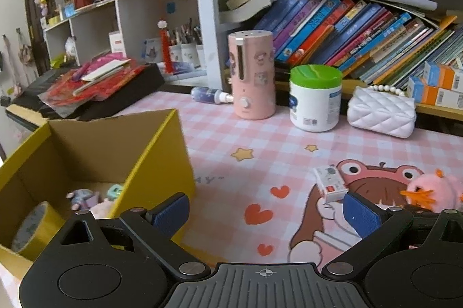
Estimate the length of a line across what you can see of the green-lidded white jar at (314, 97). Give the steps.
Physical span ≈ 8.9 cm
Endpoints: (289, 97), (340, 99)
Span in the image = sqrt((340 - 289)^2 + (99 - 97)^2) = 51 px
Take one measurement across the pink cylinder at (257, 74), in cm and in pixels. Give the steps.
Physical span ≈ 8.1 cm
Endpoints: (231, 76), (274, 73)
Span in the image = sqrt((274 - 231)^2 + (76 - 73)^2) = 43 px
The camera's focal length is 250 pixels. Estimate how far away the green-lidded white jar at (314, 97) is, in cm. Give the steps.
Depth = focal length * physical span / span in the image = 250 * 8.9 / 51 = 43.6 cm
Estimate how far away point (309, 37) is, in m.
0.535
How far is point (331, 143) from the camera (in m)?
0.416
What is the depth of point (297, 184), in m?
0.334
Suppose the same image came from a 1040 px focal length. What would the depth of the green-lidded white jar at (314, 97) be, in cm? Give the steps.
Depth = focal length * physical span / span in the image = 1040 * 8.9 / 51 = 181.5 cm
